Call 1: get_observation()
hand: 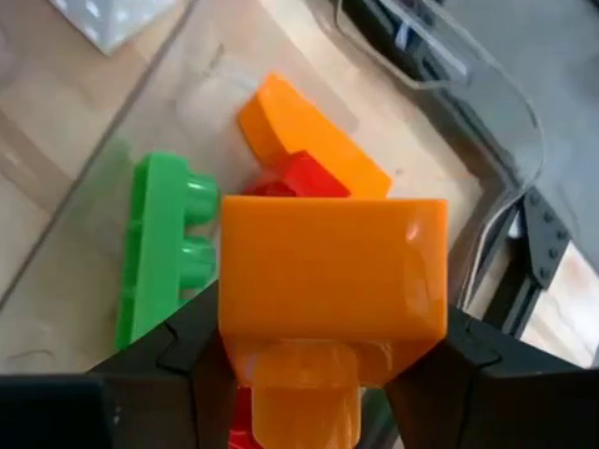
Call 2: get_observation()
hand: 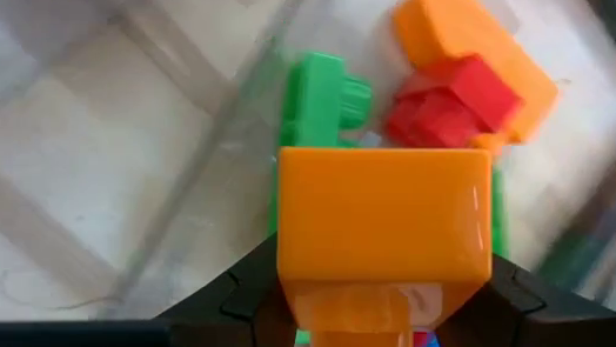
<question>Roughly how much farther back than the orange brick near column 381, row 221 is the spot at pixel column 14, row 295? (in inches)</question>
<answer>Around 4.4 inches.</answer>
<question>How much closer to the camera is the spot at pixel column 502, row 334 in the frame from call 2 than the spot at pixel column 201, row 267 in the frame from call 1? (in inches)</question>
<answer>5.2 inches.</answer>
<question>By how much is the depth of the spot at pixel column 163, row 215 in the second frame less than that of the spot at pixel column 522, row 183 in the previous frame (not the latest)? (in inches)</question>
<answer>5.7 inches.</answer>
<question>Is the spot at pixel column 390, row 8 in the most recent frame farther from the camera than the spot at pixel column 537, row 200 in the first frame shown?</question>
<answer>No.</answer>
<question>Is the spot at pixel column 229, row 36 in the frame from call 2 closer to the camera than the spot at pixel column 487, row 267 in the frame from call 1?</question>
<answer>Yes.</answer>
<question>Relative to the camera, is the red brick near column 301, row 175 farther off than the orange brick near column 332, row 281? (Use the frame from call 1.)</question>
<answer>Yes.</answer>
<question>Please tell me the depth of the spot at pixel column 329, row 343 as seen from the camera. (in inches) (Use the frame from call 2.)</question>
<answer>Around 3.5 inches.</answer>
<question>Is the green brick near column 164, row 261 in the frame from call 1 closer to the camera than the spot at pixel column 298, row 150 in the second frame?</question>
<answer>No.</answer>
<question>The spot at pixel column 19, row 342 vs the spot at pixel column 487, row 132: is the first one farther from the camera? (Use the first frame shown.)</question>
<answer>No.</answer>
